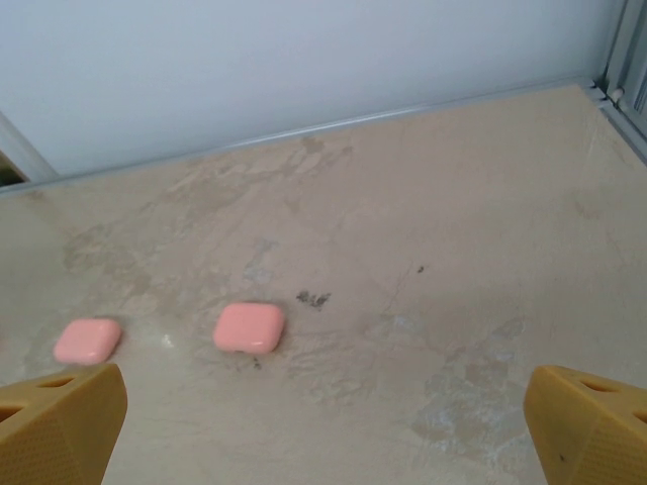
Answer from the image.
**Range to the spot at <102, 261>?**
around 474 millimeters

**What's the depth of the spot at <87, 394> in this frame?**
around 82 millimeters

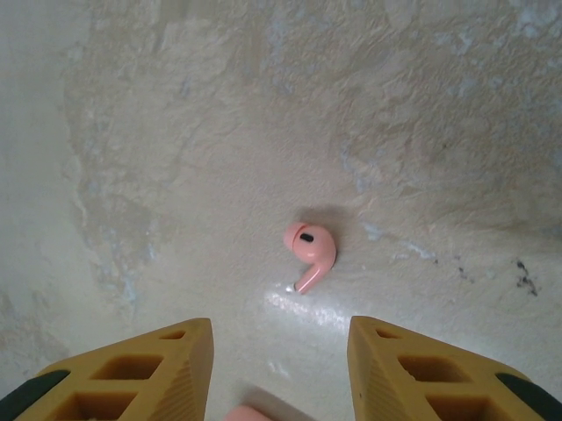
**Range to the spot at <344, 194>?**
around 133 millimeters

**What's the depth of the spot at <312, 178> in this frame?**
around 139 millimeters

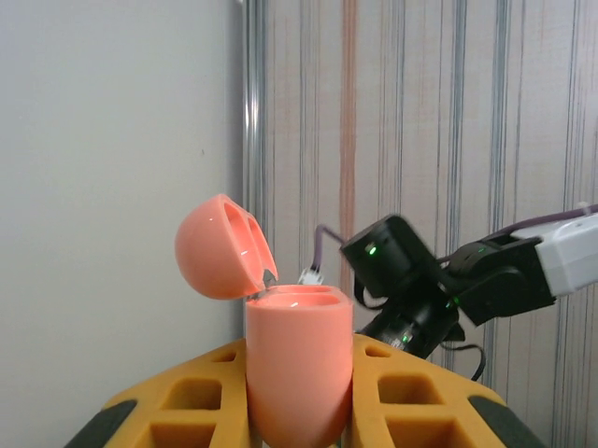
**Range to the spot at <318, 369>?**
around 63 millimeters

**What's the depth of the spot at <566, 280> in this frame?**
around 301 millimeters

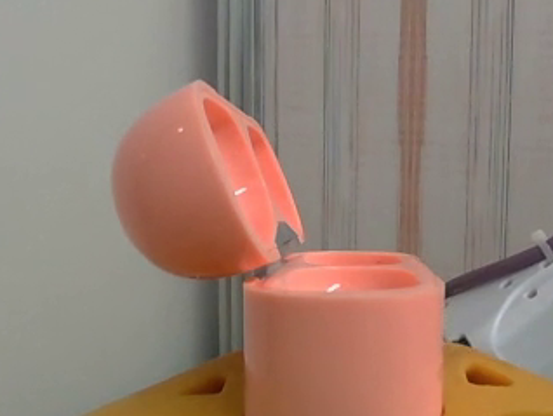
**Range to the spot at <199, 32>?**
around 945 millimeters

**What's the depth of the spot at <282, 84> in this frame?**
around 904 millimeters

